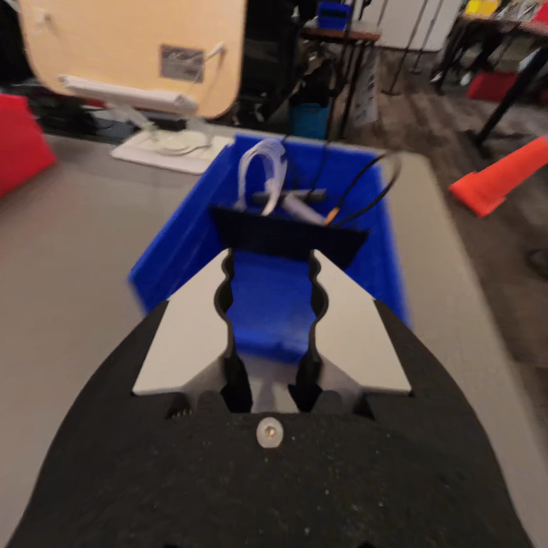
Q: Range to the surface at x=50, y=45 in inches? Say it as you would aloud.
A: fourteen inches
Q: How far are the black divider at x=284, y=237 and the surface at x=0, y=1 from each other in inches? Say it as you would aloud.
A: sixty-one inches
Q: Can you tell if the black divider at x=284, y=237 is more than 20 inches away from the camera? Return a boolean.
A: false
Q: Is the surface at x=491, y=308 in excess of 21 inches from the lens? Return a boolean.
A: true
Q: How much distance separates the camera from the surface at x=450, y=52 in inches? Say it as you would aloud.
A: one hundred nineteen inches
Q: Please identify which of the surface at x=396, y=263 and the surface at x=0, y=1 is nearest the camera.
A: the surface at x=396, y=263
